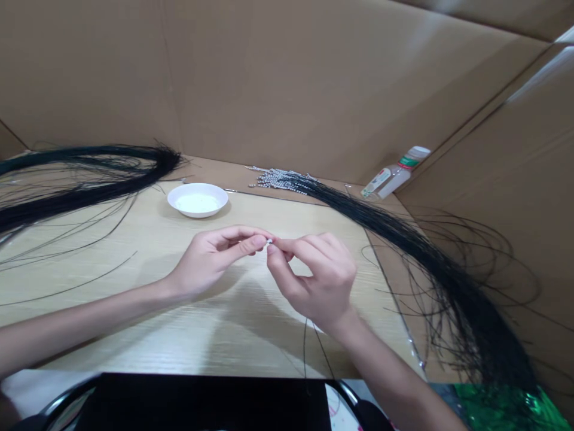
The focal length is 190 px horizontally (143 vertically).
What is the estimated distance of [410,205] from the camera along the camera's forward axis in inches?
23.91

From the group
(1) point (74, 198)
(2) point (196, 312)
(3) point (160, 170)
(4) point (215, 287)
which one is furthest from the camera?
(3) point (160, 170)

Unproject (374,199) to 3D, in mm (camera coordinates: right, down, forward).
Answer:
(272, -69, 627)

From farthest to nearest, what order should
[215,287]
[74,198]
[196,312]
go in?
[74,198]
[215,287]
[196,312]

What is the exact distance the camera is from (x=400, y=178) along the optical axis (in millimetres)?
568

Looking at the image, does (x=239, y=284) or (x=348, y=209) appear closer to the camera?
(x=239, y=284)

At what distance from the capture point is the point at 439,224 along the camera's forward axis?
51.7cm

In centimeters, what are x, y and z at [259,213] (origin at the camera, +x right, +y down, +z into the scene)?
(-6.7, -0.8, 44.9)

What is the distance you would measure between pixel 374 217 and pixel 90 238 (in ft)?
2.072

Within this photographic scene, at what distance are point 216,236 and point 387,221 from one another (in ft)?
1.597

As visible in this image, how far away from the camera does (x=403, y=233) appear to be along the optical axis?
0.511m

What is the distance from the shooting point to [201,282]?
17.3 centimetres

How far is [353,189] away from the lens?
646 millimetres

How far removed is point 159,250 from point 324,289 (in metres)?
0.293

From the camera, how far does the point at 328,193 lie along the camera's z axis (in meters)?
0.566

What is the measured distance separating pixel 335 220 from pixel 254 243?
0.336m

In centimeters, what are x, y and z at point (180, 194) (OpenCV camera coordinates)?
(-22.1, -5.9, 36.6)

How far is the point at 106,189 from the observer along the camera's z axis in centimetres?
36.6

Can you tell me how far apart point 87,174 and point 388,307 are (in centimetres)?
71.0

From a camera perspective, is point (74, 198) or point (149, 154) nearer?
point (74, 198)

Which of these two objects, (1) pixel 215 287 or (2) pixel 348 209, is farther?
(2) pixel 348 209

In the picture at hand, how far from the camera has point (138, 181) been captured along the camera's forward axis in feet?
1.338

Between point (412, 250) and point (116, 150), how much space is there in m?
0.819
